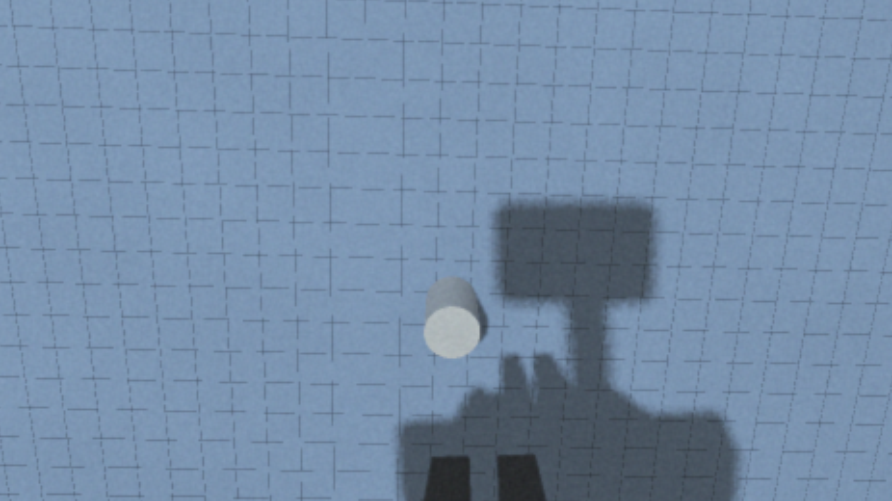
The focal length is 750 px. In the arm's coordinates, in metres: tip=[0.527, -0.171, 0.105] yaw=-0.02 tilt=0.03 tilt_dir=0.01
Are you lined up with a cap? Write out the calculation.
Cap: at (451, 318)
Going straight down, the gripper lands at: (464, 246)
Offset right in the picture ≈ -0.006 m
Offset up in the picture ≈ -0.016 m
Picture right, in the arm's axes = (cos(yaw), sin(yaw)) = (cos(-0.02), sin(-0.02)) = (1.000, -0.020)
Picture up, in the arm's axes = (-sin(yaw), cos(yaw)) = (0.020, 1.000)
Move = offset right × picture right + offset up × picture up = -0.006 × (1.000, -0.020) + (-0.016) × (0.020, 1.000) = (-0.006, -0.016) m
Goal = tip + move = (0.527, -0.171) + (-0.006, -0.016) = (0.521, -0.187) m
Distance to move = √((-0.006)² + (-0.016)²) = 0.017 m
Lined up (within 0.02 m)? 0.017 < 0.02, so yes
